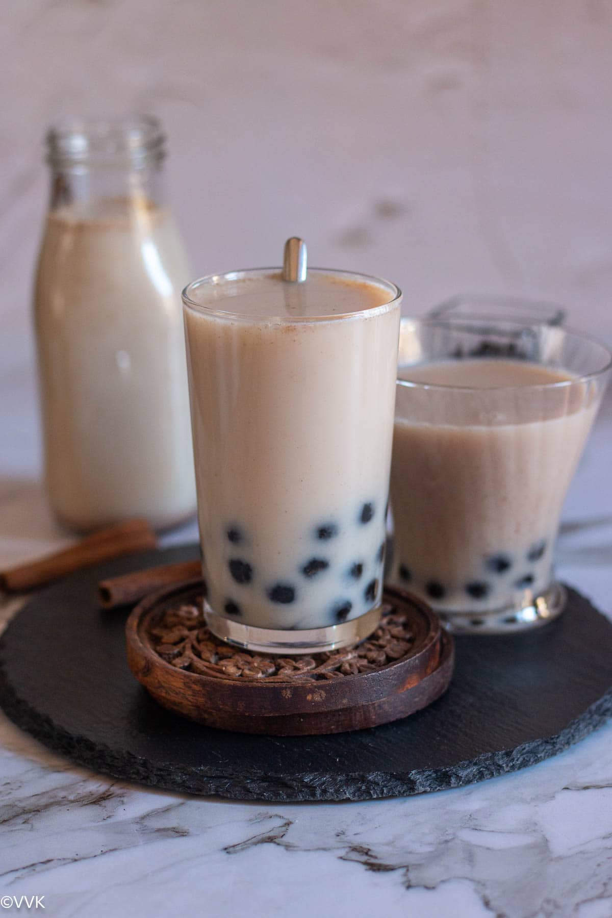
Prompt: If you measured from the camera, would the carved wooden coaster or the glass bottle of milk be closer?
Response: carved wooden coaster

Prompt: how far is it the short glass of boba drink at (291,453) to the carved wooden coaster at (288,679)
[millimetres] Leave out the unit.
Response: 75

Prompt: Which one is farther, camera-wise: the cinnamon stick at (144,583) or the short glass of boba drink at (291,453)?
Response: cinnamon stick

